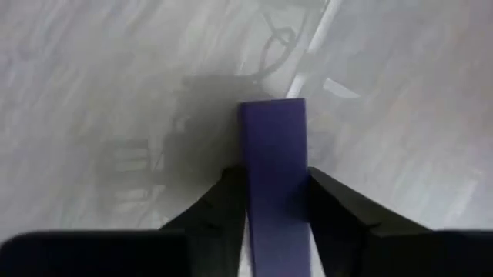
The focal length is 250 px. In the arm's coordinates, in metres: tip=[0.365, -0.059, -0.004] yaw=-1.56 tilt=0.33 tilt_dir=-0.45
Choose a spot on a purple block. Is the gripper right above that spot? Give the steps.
Purple block: pixel (273, 154)
Where the gripper would land: (270, 181)
Gap right in the picture ≈ -0.003 m
Gap up in the picture ≈ 0.014 m
Picture right, in the arm's axes = (cos(yaw), sin(yaw)) = (cos(-1.56), sin(-1.56)) = (0.011, -1.000)
Picture up, in the arm's axes = (-sin(yaw), cos(yaw)) = (1.000, 0.011)
Move = gap right * picture right + gap up * picture up = -0.003 * (0.011, -1.000) + 0.014 * (1.000, 0.011) = (0.014, 0.003) m
Goal = tip + move = (0.365, -0.059) + (0.014, 0.003) = (0.379, -0.056) m
Distance to move = sqrt(0.014^2 + 0.003^2) = 0.014 m
Lined up (within 0.02 m)? 0.014 < 0.02, so yes
